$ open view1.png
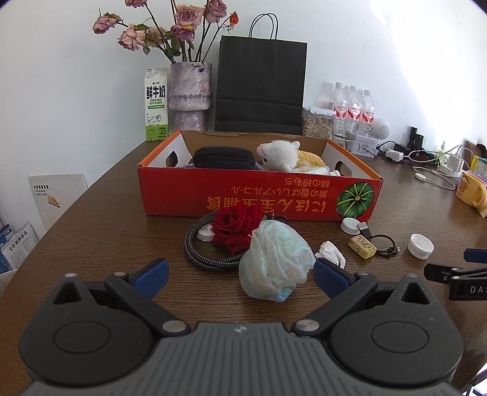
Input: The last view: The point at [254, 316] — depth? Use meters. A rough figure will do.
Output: ~0.17 metres
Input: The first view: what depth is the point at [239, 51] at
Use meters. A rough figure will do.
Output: ~0.54 metres
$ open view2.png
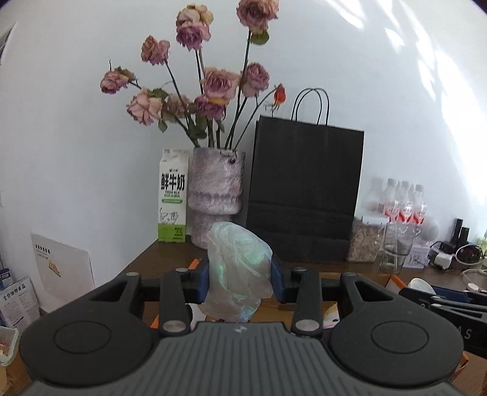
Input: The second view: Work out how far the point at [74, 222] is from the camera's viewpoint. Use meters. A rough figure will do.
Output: ~0.68 metres
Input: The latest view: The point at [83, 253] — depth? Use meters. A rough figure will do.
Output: ~0.70 metres
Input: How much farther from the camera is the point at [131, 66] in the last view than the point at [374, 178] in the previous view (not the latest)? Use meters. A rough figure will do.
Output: 0.28 metres
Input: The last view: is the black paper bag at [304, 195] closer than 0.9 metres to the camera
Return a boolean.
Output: True
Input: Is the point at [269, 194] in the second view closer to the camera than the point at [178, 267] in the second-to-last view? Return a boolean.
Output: False
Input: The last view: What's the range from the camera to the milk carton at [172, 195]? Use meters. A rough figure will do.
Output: ~0.54 metres
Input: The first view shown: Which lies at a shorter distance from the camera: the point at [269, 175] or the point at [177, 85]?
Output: The point at [269, 175]
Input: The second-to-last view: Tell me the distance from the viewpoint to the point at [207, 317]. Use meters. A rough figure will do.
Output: ~0.17 metres
